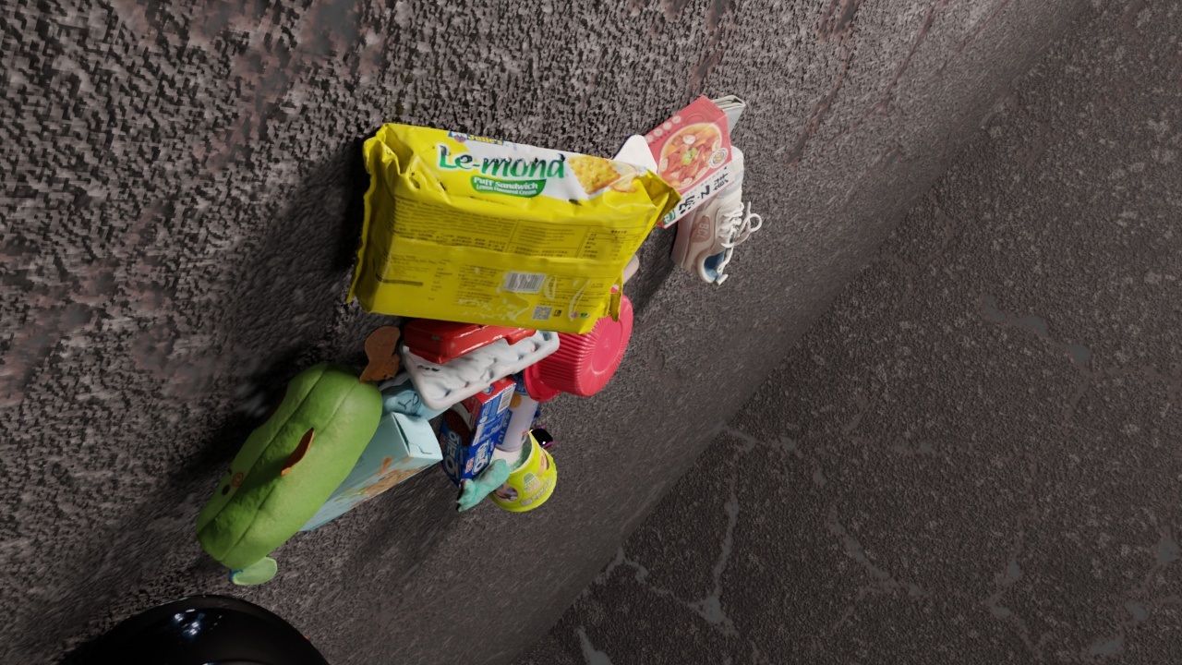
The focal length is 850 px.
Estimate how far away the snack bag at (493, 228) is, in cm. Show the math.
Opposite edges: (363, 163), (679, 201)
Physical span ≈ 25.1 cm
Span in pixels = √((679 - 363)² + (201 - 163)²) = 318 px
Depth = focal length × physical span / span in pixels = 850 × 25.1 / 318 = 67.1 cm
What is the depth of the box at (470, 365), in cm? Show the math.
Opposite edges: (402, 332), (559, 345)
Physical span ≈ 16.4 cm
Span in pixels = √((559 - 402)² + (345 - 332)²) = 158 px
Depth = focal length × physical span / span in pixels = 850 × 16.4 / 158 = 88.2 cm
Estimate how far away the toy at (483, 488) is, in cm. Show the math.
Opposite edges: (456, 502), (510, 466)
Physical span ≈ 8.6 cm
Span in pixels = √((510 - 456)² + (502 - 466)²) = 65 px
Depth = focal length × physical span / span in pixels = 850 × 8.6 / 65 = 112.5 cm
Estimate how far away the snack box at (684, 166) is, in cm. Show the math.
Opposite edges: (635, 166), (736, 97)
Physical span ≈ 13.4 cm
Span in pixels = √((736 - 635)² + (166 - 97)²) = 122 px
Depth = focal length × physical span / span in pixels = 850 × 13.4 / 122 = 93.4 cm
